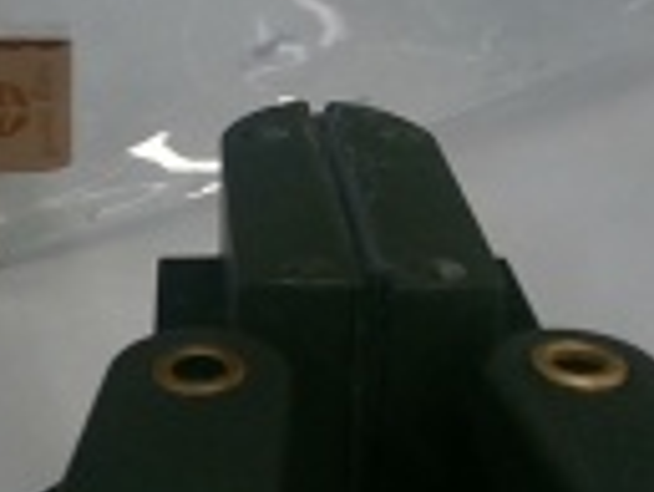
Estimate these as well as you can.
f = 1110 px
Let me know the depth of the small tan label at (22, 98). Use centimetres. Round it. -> ~20 centimeters
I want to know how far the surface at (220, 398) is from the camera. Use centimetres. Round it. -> ~7 centimeters
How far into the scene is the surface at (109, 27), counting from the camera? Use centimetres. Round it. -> ~27 centimeters
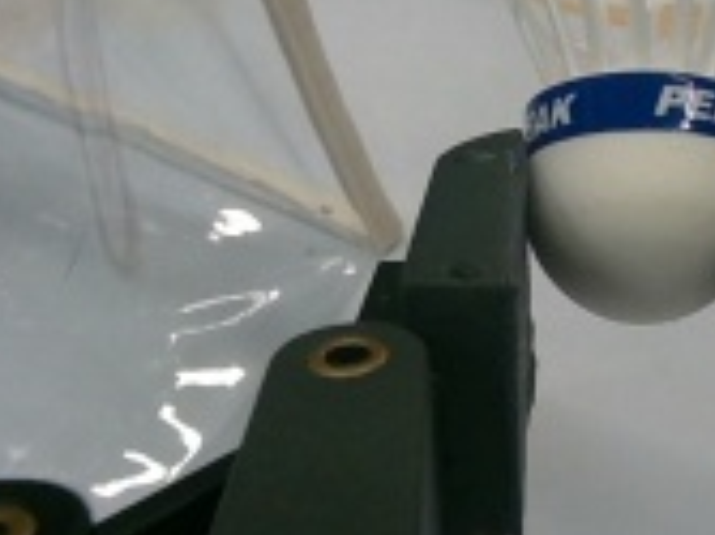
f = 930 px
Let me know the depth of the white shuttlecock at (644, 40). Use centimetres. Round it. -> ~9 centimeters
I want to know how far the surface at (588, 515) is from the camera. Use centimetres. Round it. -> ~21 centimeters
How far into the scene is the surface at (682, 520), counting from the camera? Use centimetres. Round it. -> ~21 centimeters
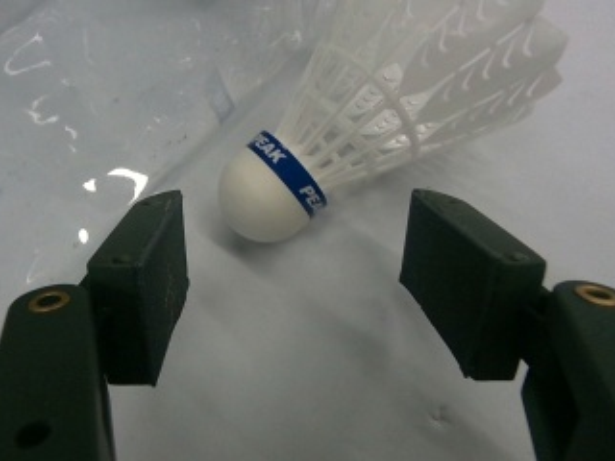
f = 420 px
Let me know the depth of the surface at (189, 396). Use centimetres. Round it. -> ~10 centimeters
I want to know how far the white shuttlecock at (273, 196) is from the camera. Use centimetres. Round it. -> ~10 centimeters
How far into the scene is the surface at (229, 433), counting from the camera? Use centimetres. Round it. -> ~10 centimeters
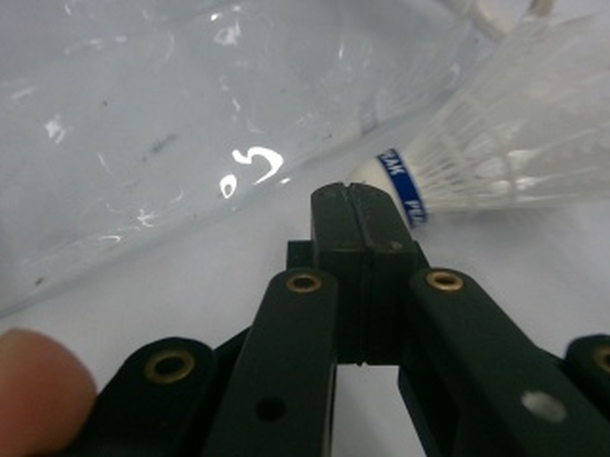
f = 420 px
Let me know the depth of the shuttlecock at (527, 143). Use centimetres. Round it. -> ~10 centimeters
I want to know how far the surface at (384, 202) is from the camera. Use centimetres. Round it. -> ~10 centimeters
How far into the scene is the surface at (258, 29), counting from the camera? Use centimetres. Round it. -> ~19 centimeters
